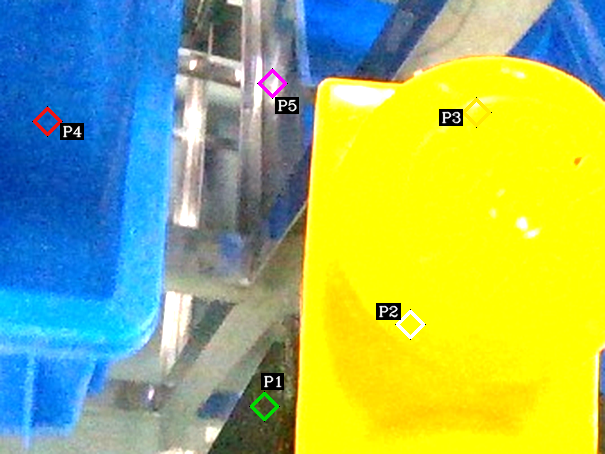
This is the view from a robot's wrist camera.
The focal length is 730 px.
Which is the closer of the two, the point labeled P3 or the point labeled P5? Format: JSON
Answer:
{"value": "point labeled P3"}
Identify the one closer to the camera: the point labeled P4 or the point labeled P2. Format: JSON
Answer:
{"value": "point labeled P2"}
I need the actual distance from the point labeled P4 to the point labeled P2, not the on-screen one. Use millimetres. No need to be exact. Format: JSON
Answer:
{"value_mm": 495}
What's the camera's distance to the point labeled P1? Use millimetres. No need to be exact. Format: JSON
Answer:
{"value_mm": 73}
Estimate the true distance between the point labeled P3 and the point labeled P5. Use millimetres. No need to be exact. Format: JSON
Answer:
{"value_mm": 616}
